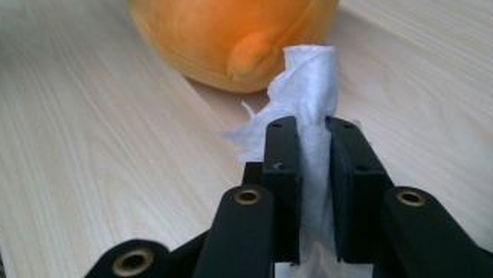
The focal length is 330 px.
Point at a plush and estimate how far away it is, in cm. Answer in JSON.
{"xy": [220, 16], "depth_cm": 18.1}
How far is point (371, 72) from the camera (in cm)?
23.0
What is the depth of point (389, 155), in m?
0.190
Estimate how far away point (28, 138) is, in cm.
24.0
